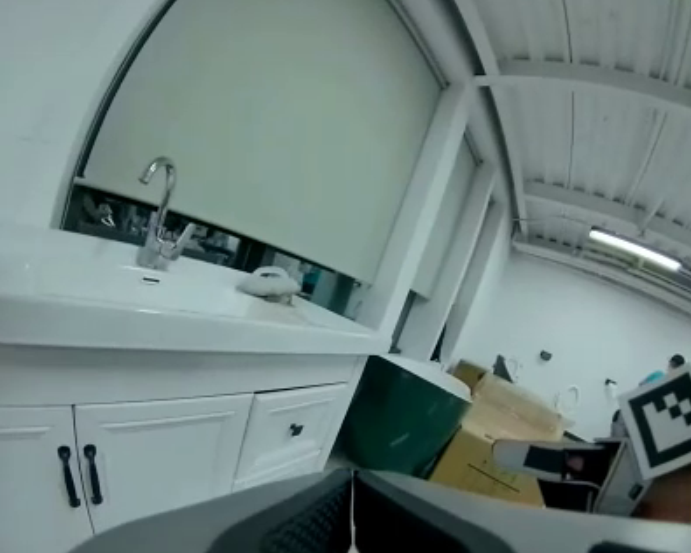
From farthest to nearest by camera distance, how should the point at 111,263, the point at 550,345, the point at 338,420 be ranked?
the point at 550,345
the point at 338,420
the point at 111,263

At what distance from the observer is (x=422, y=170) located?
1.822m

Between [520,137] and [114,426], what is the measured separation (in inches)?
137.88

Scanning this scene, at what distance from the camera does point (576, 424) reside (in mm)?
2917

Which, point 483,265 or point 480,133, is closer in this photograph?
point 480,133

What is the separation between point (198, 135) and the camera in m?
0.853

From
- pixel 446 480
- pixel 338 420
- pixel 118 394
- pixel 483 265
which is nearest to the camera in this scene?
pixel 118 394

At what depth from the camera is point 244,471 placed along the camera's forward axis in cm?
45.9

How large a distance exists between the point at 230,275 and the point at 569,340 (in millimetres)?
4833

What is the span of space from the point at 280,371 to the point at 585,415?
4.973m

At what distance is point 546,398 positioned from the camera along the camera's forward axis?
3.323 m

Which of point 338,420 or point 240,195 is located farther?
point 240,195

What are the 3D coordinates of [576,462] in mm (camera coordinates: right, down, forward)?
(182, 132, 130)

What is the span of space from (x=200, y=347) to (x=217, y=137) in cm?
88.4

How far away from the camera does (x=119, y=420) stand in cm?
27.0

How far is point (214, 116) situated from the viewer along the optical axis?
34.36 inches

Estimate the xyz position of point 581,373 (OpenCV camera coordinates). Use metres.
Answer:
(3.785, 1.332, 3.150)

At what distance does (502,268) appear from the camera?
4129 millimetres

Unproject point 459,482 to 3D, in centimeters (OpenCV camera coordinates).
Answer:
(58.0, 99.6, 98.8)

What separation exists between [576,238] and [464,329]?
2.600 m

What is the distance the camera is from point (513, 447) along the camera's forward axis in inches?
6.99

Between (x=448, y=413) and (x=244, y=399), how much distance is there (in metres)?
0.974

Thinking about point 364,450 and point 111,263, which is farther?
point 364,450
